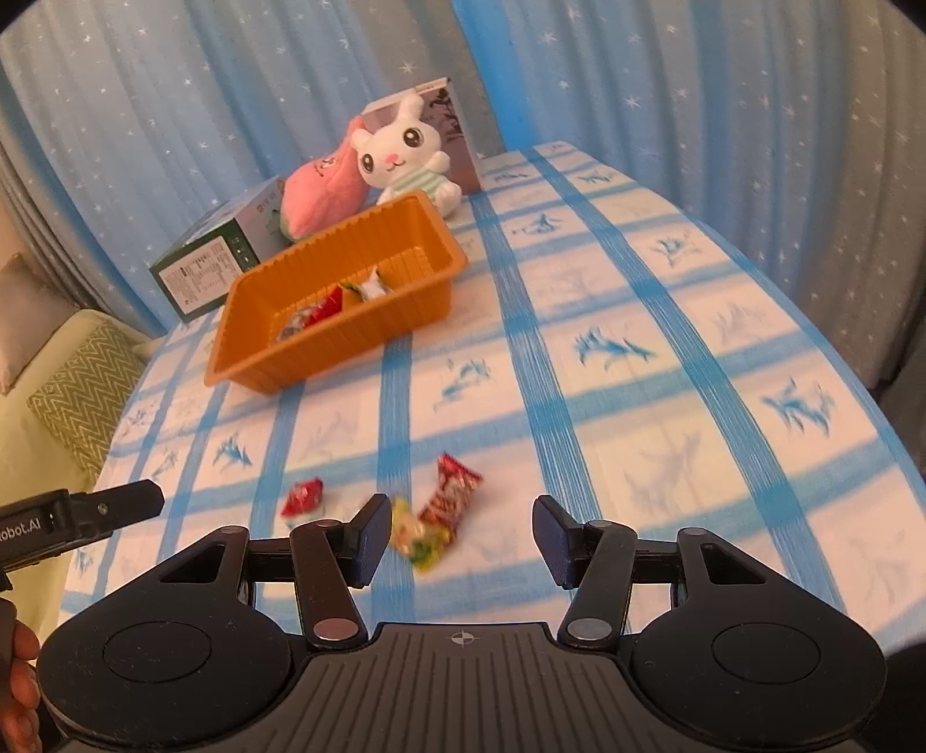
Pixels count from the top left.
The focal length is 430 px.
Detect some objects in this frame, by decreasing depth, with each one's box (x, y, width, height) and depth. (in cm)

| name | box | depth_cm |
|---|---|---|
| pink plush toy | [280, 116, 89, 126] | 59.6 |
| green cardboard box | [149, 176, 142, 146] | 59.4 |
| orange plastic basket | [205, 191, 263, 203] | 50.6 |
| white bunny plush toy | [351, 94, 111, 123] | 50.1 |
| red candy wrapper | [277, 306, 40, 36] | 45.0 |
| red candy wrapper | [307, 286, 36, 40] | 41.4 |
| red candy wrapper | [281, 478, 42, 40] | 29.0 |
| red candy wrapper | [418, 454, 65, 89] | 25.9 |
| yellow candy wrapper | [390, 498, 63, 74] | 24.6 |

